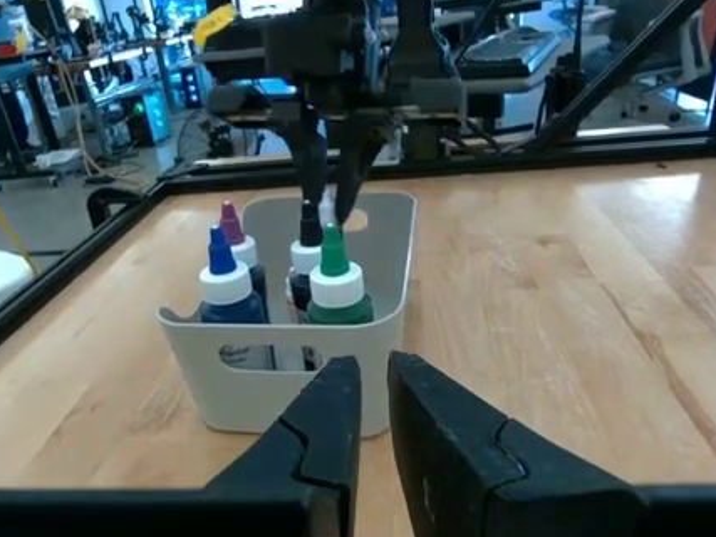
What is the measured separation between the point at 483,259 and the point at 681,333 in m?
0.168

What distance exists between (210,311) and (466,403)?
22.6cm

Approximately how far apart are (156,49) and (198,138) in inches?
51.12

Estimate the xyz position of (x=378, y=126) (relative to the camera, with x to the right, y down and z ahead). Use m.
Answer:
(0.012, -0.093, 0.360)

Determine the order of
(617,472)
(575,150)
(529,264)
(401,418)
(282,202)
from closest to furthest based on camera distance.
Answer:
(401,418) < (617,472) < (282,202) < (529,264) < (575,150)

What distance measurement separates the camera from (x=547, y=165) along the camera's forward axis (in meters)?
0.710

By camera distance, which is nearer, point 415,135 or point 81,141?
point 415,135

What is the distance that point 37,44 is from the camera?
344.6 centimetres

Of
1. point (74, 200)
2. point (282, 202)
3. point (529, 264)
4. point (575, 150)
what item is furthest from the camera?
point (74, 200)

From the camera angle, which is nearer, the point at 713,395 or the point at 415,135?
the point at 713,395

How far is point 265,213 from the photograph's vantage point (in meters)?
0.434

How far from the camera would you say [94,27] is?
12.167ft

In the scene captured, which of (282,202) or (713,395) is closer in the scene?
(713,395)

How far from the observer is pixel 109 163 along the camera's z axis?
402.7cm

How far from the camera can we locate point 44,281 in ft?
1.668

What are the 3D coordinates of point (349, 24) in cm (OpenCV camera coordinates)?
(-0.5, -14.2, 31.6)

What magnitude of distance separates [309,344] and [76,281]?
1.220 ft

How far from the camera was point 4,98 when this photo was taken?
3.601 meters

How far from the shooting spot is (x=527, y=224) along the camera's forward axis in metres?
0.562

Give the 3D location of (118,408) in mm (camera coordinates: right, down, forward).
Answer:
(-160, 93, 350)

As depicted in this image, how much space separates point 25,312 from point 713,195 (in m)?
0.685

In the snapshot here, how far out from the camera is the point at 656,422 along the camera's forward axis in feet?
0.997

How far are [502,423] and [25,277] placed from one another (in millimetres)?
1259
